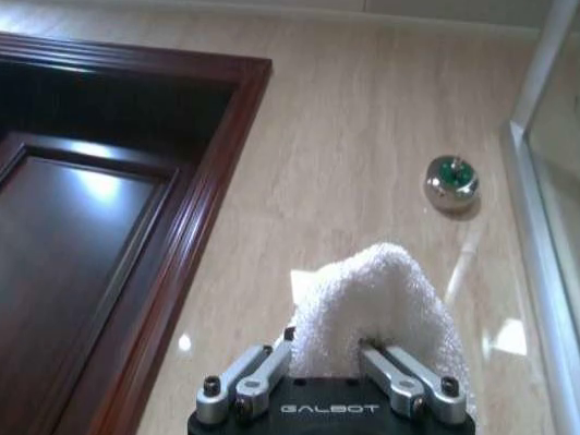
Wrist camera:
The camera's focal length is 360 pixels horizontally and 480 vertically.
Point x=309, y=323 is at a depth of 16.5 centimetres.
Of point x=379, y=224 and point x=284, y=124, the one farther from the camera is point x=284, y=124.
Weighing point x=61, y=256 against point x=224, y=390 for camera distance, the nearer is point x=224, y=390.
